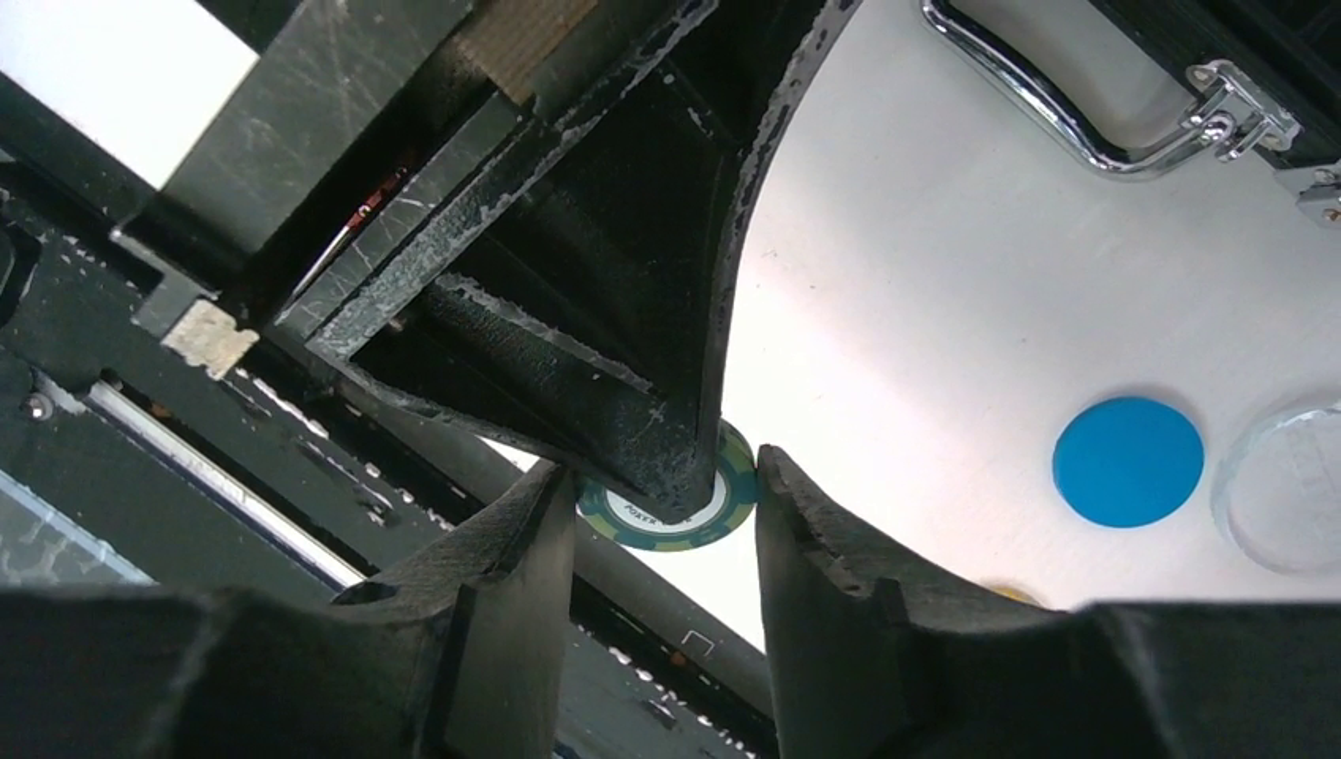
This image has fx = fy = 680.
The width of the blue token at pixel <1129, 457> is 52 millimeters.
